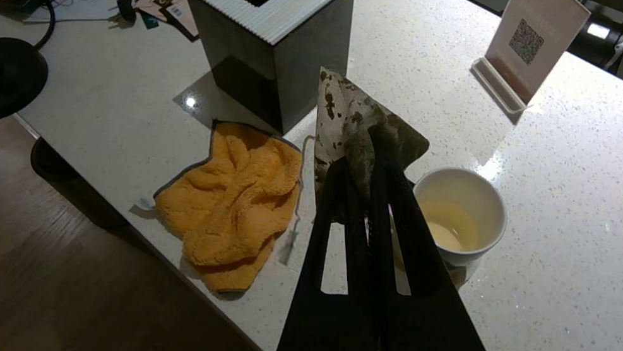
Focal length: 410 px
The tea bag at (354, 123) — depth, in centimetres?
11.3 centimetres
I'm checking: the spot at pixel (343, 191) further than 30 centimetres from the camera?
no
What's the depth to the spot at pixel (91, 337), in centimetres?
123.5 centimetres
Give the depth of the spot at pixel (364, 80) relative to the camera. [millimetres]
585 millimetres
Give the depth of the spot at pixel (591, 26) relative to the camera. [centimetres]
116.0 centimetres
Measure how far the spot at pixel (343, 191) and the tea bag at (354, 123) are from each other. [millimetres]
19 millimetres
